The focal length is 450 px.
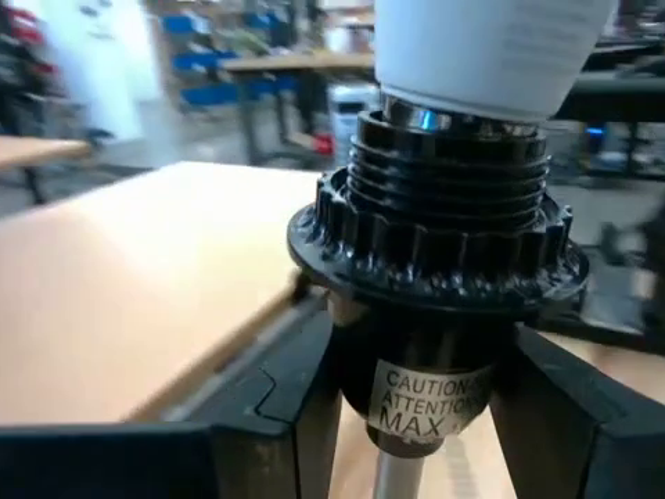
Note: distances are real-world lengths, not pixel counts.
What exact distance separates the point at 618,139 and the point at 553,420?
12.753 ft

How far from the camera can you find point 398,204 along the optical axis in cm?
7.4

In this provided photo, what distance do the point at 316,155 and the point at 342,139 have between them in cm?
131.9

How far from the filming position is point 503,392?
0.08m

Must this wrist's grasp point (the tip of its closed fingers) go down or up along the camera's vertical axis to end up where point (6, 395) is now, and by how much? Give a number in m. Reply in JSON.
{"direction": "down", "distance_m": 0.123}

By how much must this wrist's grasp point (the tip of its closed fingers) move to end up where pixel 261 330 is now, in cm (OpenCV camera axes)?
(-10.4, 7.7, 43.9)

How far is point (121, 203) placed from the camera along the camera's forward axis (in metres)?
1.02

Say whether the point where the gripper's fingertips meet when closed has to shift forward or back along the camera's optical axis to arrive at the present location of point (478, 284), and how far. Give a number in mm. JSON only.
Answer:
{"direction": "back", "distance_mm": 38}

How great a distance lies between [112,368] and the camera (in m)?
0.49

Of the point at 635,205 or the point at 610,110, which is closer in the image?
the point at 610,110

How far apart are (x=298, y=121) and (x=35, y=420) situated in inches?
130.13

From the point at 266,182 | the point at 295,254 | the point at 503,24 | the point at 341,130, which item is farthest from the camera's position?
the point at 341,130

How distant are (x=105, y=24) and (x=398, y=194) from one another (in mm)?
5014

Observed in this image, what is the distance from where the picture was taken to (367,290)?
71 mm

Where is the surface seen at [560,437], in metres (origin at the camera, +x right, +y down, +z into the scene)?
(0.034, 0.028, 0.063)

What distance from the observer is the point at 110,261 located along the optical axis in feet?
2.43

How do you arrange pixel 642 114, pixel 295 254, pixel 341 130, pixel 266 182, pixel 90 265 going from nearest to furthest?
pixel 295 254 → pixel 642 114 → pixel 90 265 → pixel 266 182 → pixel 341 130

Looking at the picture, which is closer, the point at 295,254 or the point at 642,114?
the point at 295,254

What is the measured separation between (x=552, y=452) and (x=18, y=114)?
2.81m

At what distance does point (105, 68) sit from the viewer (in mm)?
4289

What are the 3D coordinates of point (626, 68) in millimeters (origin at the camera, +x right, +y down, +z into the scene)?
(502, -309, 719)

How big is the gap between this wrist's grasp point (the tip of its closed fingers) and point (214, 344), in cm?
43.5

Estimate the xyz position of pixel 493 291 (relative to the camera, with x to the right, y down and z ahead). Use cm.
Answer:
(2.6, 0.7, 7.0)

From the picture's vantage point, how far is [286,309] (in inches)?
23.09

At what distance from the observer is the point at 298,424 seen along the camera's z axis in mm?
60

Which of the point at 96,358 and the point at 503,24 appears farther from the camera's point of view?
the point at 96,358

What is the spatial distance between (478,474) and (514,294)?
31.7 centimetres
